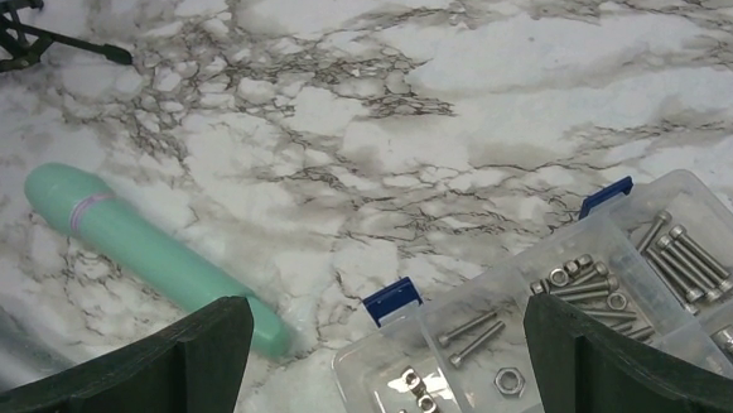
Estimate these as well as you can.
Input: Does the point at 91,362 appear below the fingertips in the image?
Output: yes
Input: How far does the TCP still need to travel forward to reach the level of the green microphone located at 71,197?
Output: around 6.1 in
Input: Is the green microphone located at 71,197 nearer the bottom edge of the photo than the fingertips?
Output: no
